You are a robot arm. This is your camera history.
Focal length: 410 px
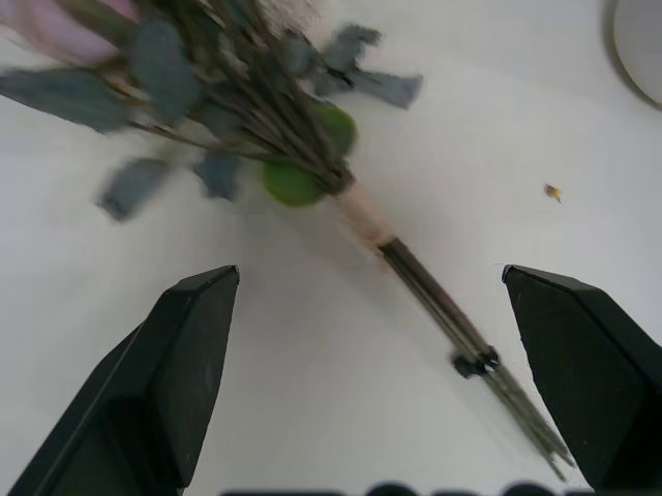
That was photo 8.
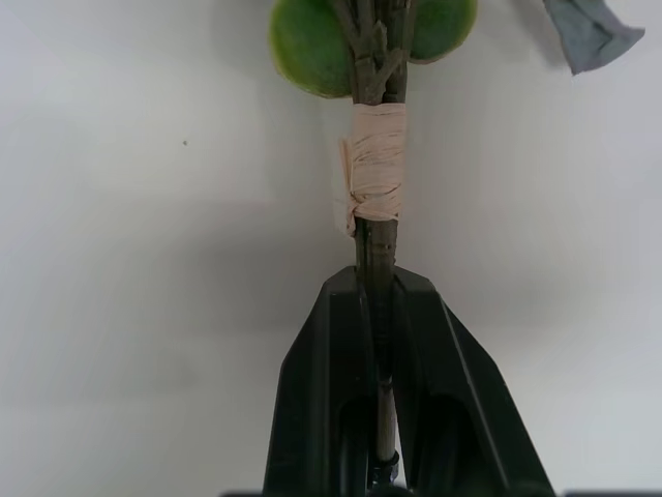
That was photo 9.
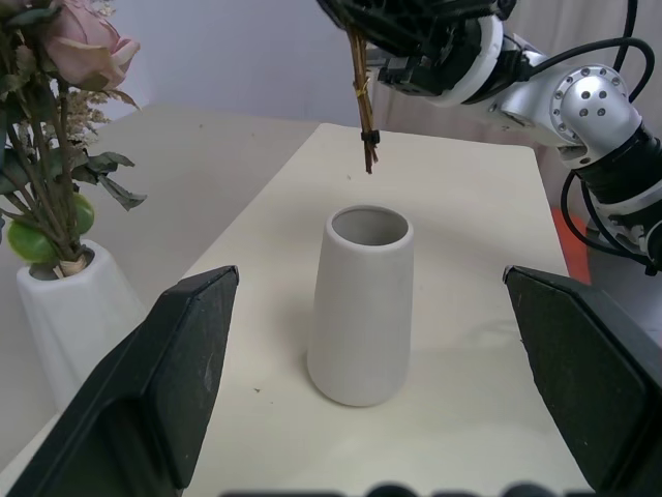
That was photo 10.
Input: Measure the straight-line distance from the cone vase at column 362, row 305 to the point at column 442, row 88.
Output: ~15.1 centimetres.
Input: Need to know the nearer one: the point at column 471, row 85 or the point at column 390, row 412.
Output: The point at column 471, row 85.
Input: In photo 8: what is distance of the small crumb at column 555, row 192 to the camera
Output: ~19.3 centimetres.
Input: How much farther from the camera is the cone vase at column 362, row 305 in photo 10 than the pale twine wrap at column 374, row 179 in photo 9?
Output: 16.9 centimetres.
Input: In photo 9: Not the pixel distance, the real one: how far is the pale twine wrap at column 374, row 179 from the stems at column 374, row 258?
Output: ~1.6 centimetres.
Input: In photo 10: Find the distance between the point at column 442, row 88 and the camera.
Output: ~26.7 centimetres.
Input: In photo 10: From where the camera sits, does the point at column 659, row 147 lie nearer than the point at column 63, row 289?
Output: No.
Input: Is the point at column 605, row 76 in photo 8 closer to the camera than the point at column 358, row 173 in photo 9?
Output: No.
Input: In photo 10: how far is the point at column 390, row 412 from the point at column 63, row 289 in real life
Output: ~22.9 centimetres.
